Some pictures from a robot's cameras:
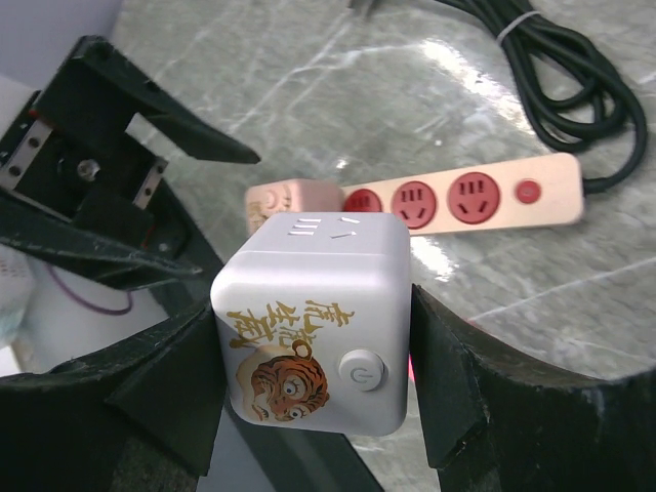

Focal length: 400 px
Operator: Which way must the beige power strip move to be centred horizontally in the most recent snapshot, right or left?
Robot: left
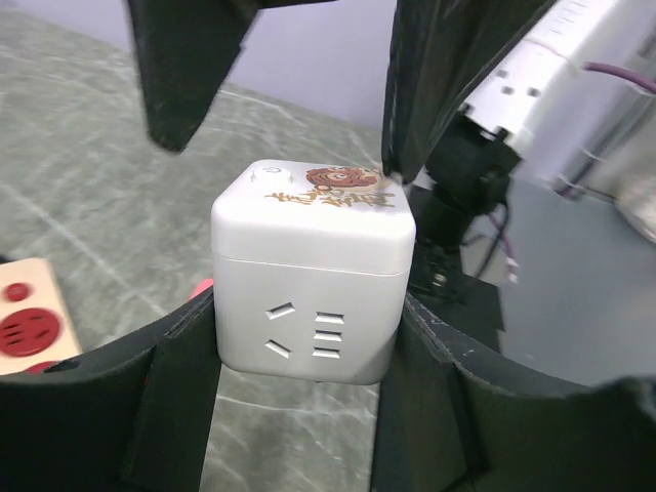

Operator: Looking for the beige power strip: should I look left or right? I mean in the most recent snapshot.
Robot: left
